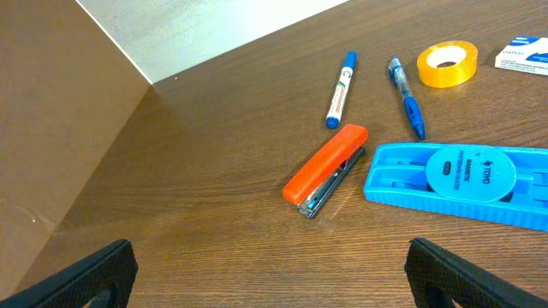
[request] Sweeping across the image from its left edge, which of the yellow tape roll or the stapler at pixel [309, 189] would the gripper draw level with first? Format: JSON
[reply] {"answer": "the stapler"}
[request] Once the photo is flipped top to bottom, which side of the frame holds the yellow tape roll, left or right? Format: JSON
[reply] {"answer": "right"}
[request] A caption banner slides in from one edge of the photo. From which edge, bottom or top, must it come to cover the stapler before the yellow tape roll? Format: JSON
[reply] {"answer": "bottom"}
